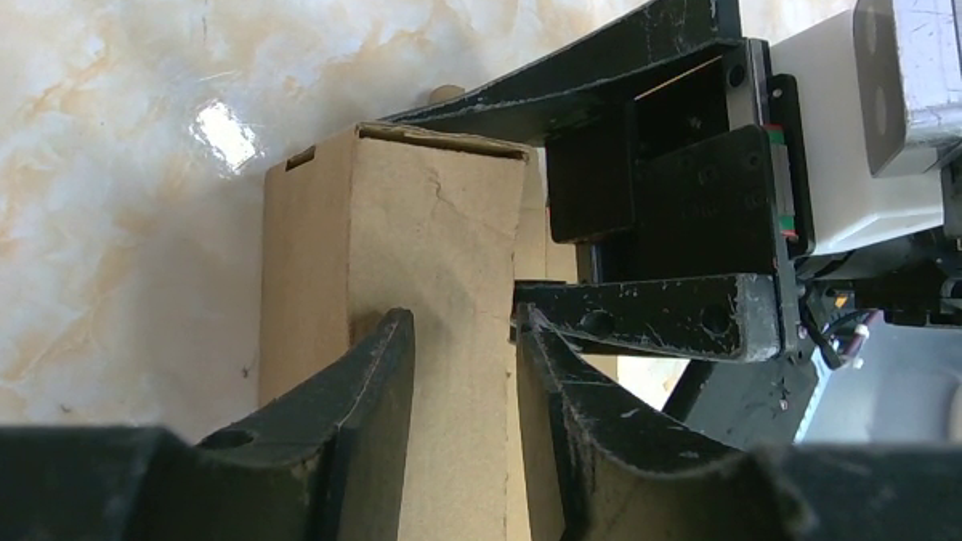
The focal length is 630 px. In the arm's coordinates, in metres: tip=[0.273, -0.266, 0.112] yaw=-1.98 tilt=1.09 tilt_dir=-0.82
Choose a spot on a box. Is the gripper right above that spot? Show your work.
Box: at (390, 217)
Going straight down, the gripper lands at: (438, 322)
Offset right in the image ≈ -0.013 m
Offset up in the image ≈ 0.026 m
Image right, in the arm's axes = (cos(yaw), sin(yaw)) = (cos(-1.98), sin(-1.98)) = (-0.398, -0.917)
Image up, in the arm's axes = (-sin(yaw), cos(yaw)) = (0.917, -0.398)
Move = offset right × image right + offset up × image up = -0.013 × (-0.398, -0.917) + 0.026 × (0.917, -0.398) = (0.029, 0.002) m
Goal = tip + move = (0.273, -0.266) + (0.029, 0.002) = (0.302, -0.264) m
Length of the move = √(0.029² + 0.002²) = 0.029 m
Lined up (within 0.02 m)? 0.029 ≥ 0.02, so no
